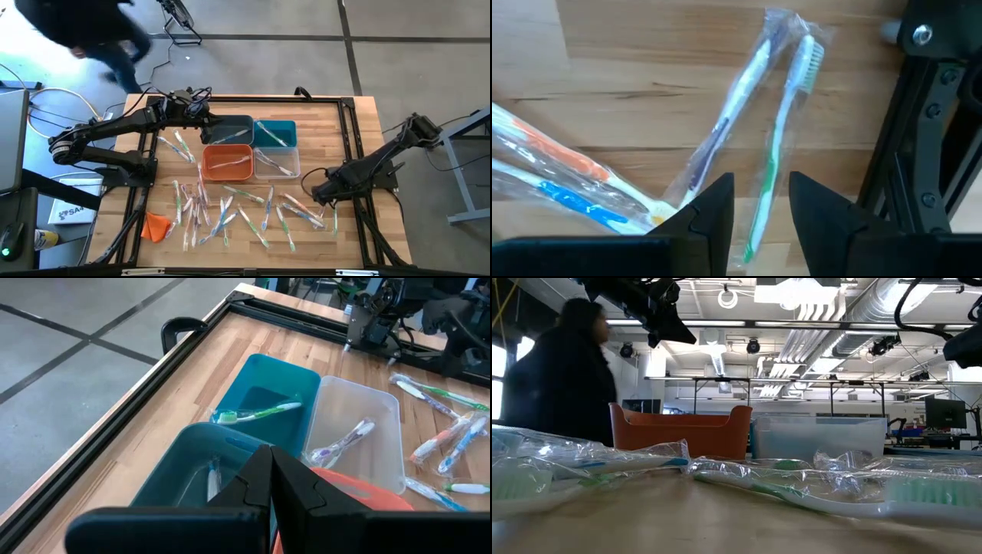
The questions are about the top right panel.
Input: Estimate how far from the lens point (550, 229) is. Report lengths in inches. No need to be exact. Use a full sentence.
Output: From where the picture was taken, point (550, 229) is about 7 inches away.
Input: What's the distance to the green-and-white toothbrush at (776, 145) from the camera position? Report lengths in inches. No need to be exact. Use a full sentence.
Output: In camera coordinates, the green-and-white toothbrush at (776, 145) has a depth of 7 inches.
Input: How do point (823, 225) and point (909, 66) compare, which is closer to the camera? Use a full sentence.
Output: Comparing point (823, 225) and point (909, 66), the smaller distance from the camera belongs to point (823, 225).
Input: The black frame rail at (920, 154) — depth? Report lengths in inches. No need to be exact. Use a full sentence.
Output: From the viewpoint of this photo, the black frame rail at (920, 154) is 6 inches away.
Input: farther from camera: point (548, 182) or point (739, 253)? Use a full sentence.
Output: Of point (548, 182) and point (739, 253), the more remote from the camera is point (739, 253).
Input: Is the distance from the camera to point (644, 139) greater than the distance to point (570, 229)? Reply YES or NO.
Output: NO
